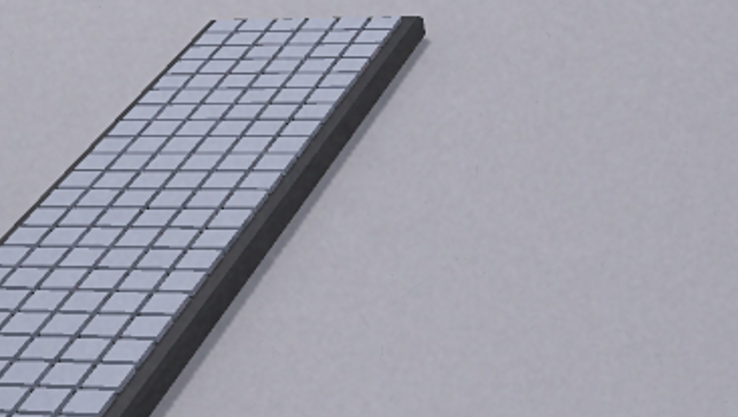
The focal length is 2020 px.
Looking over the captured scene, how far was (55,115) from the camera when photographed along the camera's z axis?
1.116 metres

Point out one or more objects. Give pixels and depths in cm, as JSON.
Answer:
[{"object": "keyboard", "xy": [121, 262], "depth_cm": 90.7}]

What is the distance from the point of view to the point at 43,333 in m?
0.861

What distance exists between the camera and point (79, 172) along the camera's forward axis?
100.2 centimetres

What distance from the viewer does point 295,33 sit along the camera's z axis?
113.0cm

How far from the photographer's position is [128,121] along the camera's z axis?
104.9 cm
